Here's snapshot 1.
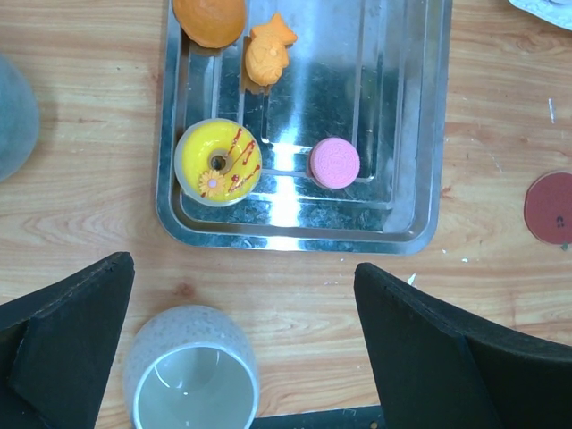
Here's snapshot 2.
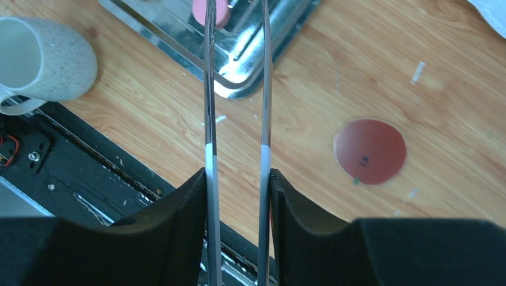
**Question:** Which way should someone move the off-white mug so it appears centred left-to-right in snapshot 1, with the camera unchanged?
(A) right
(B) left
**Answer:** (A) right

